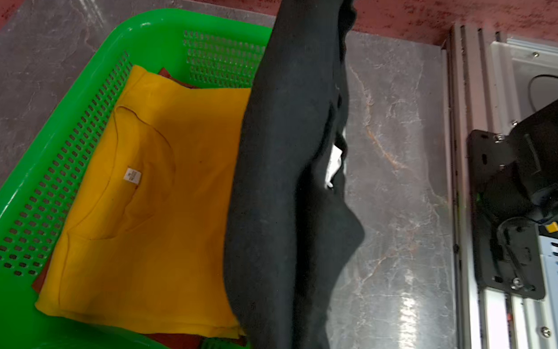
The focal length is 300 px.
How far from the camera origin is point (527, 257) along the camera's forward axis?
334mm

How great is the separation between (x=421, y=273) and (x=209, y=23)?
14.81 inches

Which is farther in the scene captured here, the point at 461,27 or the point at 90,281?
the point at 461,27

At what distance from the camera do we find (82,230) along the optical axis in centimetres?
30.2

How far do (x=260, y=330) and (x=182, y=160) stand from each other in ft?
1.000

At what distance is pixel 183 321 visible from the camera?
28.8cm

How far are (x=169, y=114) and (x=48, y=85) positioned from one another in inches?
8.77

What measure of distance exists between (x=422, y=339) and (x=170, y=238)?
281 millimetres

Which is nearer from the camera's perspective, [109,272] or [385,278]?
[109,272]

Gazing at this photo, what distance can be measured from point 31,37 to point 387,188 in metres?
0.592

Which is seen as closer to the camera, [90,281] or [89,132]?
[90,281]

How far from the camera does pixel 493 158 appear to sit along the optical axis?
39.6 centimetres

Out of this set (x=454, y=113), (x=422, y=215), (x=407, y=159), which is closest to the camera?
(x=422, y=215)

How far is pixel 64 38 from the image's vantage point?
0.490 metres

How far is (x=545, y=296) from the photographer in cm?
32.5

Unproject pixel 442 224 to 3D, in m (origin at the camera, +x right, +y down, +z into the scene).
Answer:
(0.202, 0.058, 0.368)

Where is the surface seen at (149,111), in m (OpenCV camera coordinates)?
(-0.156, -0.071, 0.368)

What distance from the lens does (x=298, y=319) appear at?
0.267 ft

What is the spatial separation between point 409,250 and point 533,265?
13.6cm

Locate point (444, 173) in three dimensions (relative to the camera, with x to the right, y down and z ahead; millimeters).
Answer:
(222, -2, 398)

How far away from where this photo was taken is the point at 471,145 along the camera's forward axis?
0.406m

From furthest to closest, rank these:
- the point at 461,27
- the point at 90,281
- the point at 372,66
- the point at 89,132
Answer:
1. the point at 461,27
2. the point at 372,66
3. the point at 89,132
4. the point at 90,281

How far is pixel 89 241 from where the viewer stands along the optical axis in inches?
11.94
